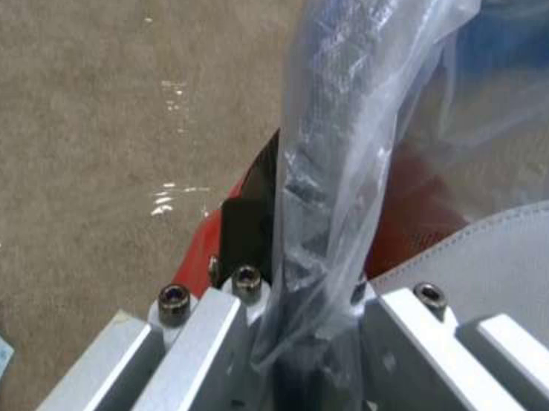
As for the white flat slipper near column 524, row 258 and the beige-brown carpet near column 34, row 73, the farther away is the beige-brown carpet.
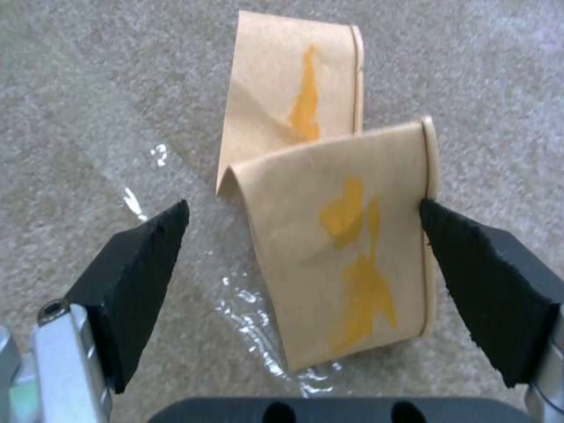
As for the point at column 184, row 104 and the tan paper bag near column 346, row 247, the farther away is the point at column 184, row 104.
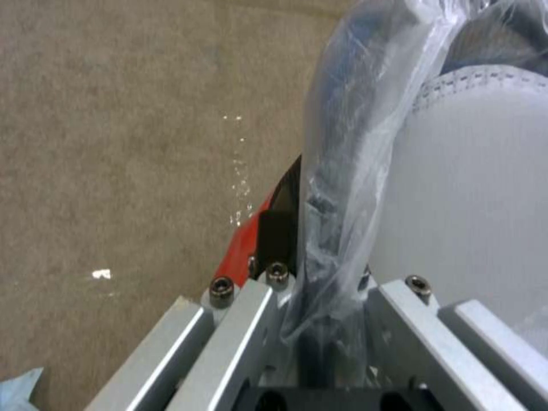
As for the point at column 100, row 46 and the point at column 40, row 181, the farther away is the point at column 100, row 46.
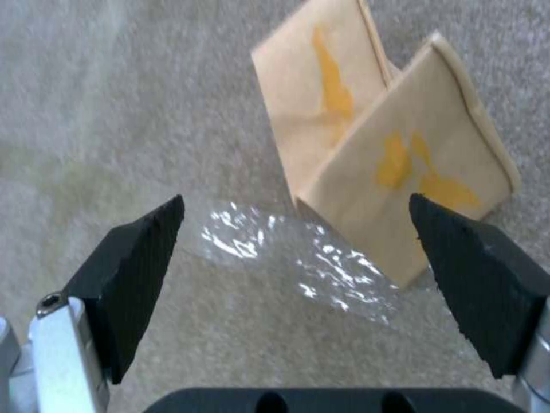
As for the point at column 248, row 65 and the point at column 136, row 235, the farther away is the point at column 248, row 65.
